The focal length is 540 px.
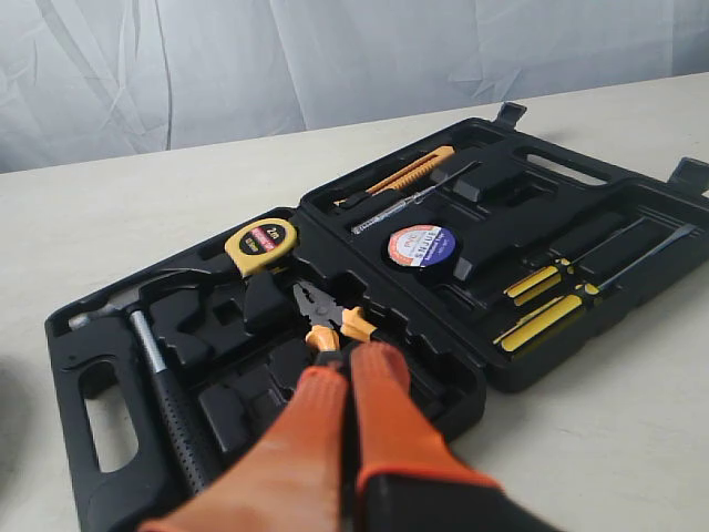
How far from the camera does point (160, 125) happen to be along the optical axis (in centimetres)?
81.6

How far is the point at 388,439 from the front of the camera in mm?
80

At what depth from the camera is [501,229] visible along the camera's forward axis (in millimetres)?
397

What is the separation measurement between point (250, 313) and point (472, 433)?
167 mm

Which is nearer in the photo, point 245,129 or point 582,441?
point 582,441

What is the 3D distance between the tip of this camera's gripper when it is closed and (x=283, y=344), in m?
0.263

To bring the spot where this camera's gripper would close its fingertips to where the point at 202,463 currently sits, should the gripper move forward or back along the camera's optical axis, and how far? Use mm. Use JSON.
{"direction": "forward", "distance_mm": 173}

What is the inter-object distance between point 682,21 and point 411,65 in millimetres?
321

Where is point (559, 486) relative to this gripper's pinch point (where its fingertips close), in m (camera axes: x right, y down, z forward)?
(0.106, 0.091, 0.160)

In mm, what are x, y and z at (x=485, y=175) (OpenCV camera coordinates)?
(113, -58, 464)

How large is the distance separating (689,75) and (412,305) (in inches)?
18.96

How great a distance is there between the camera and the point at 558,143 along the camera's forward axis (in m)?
0.552

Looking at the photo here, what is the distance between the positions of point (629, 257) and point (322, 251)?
21.6 cm

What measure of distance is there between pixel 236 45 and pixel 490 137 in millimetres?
374

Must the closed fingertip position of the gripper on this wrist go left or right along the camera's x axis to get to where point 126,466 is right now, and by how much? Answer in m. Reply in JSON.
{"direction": "left", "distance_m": 0.121}

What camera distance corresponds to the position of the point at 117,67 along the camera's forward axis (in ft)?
2.529

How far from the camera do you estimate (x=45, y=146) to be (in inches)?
34.30

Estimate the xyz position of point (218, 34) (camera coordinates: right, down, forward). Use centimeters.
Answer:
(-17.4, -27.0, 71.1)

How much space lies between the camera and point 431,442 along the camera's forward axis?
0.080m

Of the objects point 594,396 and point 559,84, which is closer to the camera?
point 594,396

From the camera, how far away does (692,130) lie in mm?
522

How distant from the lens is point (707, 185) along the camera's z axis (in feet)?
1.333

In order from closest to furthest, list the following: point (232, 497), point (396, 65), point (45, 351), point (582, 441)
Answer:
1. point (232, 497)
2. point (582, 441)
3. point (45, 351)
4. point (396, 65)

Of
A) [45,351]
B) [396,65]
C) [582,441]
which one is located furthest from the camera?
[396,65]

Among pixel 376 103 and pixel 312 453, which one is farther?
pixel 376 103

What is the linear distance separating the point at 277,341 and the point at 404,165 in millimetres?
224

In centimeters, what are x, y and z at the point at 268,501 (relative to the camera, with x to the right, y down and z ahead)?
(-1.0, 3.0, 6.4)
